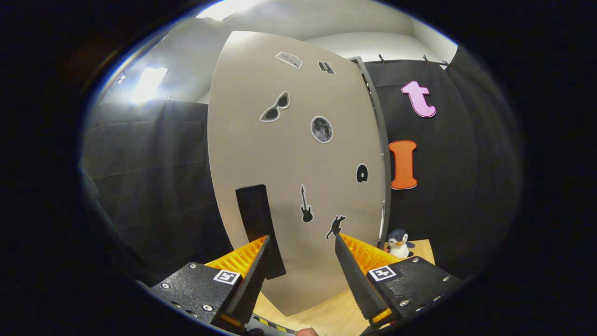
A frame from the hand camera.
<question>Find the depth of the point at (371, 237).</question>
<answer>33.8 centimeters</answer>
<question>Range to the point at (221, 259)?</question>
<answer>8.8 centimeters</answer>
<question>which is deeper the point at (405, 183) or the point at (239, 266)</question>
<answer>the point at (405, 183)</answer>
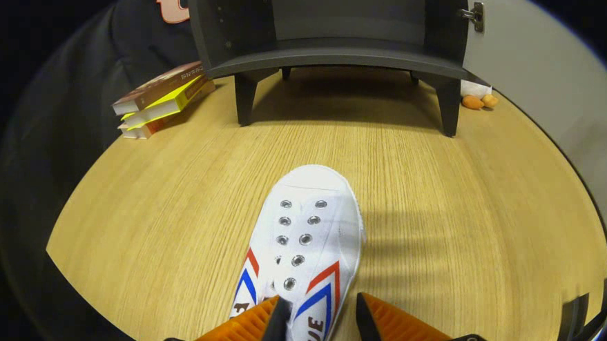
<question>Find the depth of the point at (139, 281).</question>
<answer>16.1 centimeters</answer>
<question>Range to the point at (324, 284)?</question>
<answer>12.3 centimeters</answer>
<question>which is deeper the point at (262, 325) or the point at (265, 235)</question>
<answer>the point at (265, 235)</answer>
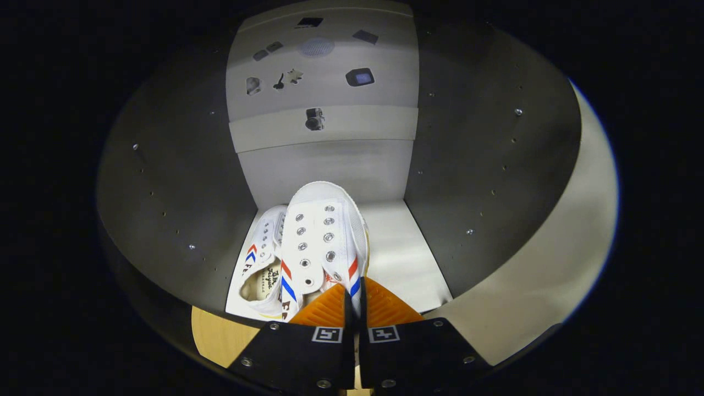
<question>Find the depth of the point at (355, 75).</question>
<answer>22.3 centimeters</answer>
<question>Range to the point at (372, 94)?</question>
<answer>25.0 centimeters</answer>
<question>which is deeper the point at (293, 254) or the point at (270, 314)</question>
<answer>the point at (270, 314)</answer>
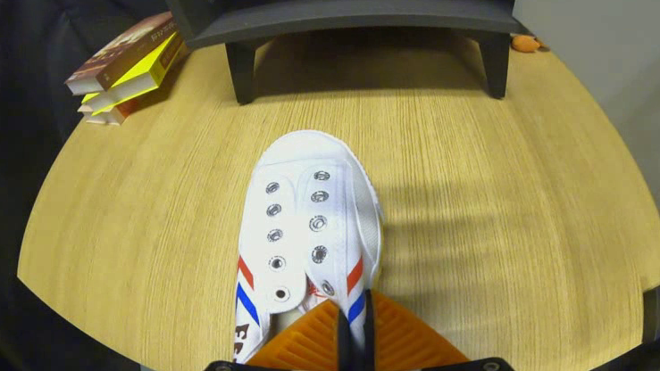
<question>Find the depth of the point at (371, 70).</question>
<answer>35.2 centimeters</answer>
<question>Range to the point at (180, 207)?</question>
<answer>26.8 centimeters</answer>
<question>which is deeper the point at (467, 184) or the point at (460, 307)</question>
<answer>the point at (467, 184)</answer>
